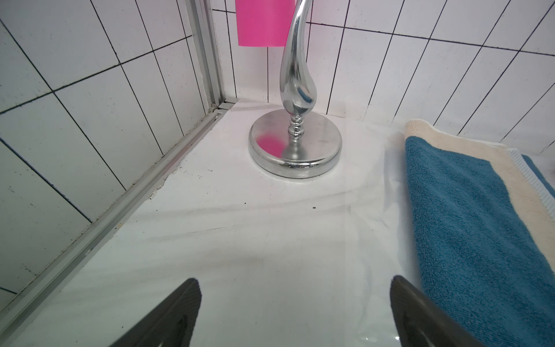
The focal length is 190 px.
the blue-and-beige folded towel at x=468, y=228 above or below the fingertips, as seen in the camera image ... above
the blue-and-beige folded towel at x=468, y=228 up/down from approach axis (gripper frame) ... 5.5 cm down
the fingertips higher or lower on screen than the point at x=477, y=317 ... higher
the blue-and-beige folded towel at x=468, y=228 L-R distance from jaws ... 19.8 cm to the right
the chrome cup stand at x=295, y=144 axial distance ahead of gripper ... 20.9 cm
